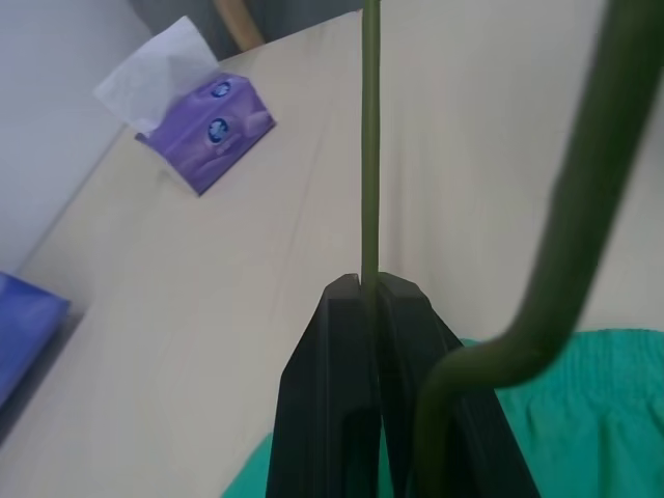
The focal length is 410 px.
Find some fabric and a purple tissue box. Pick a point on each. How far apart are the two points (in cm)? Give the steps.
Fabric: pixel (586, 420), depth: about 15.7 cm
Purple tissue box: pixel (222, 118), depth: about 39.8 cm
Gap in the image plane: about 28.5 cm
Depth gap = 39.8 - 15.7 = 24.1 cm
Straight-line distance = sqrt(gap in the image plane^2 + depth gap^2) = sqrt(28.5^2 + 24.1^2) = 37.3 cm
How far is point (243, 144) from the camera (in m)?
0.422
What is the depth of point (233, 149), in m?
0.417
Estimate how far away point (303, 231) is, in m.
0.321
